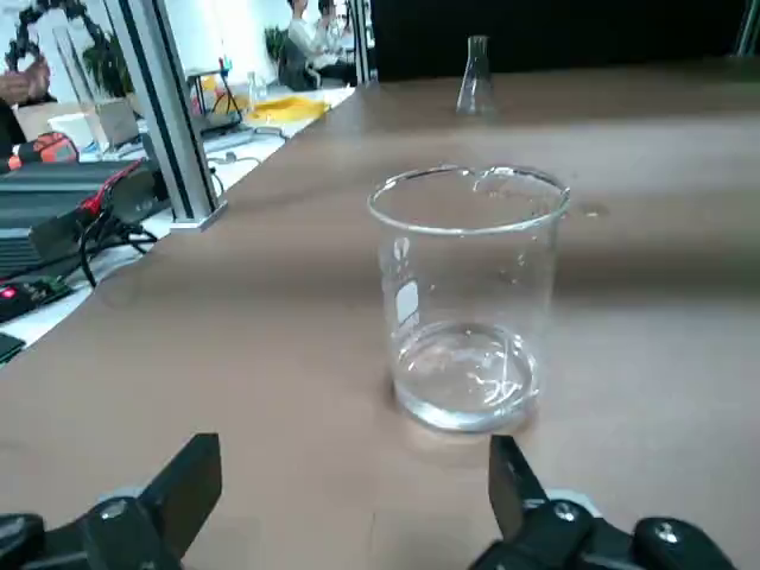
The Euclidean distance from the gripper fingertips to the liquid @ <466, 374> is 0.109 metres.
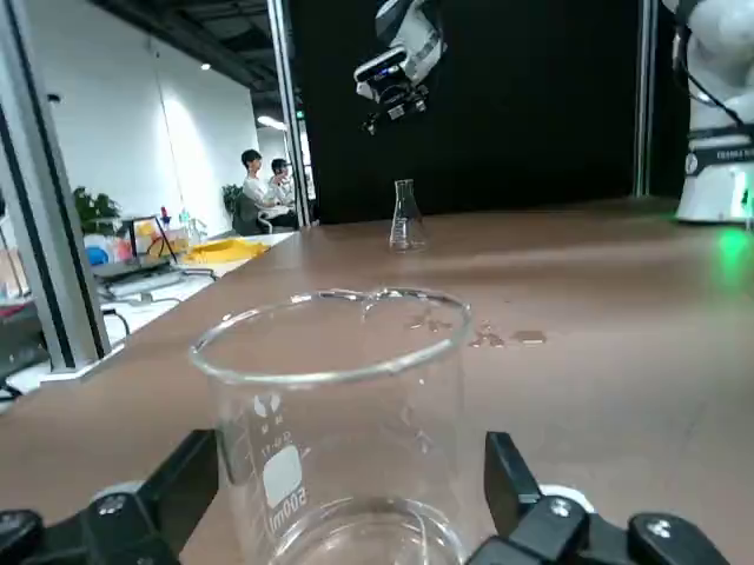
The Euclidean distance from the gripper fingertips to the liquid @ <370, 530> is 0.042 metres.
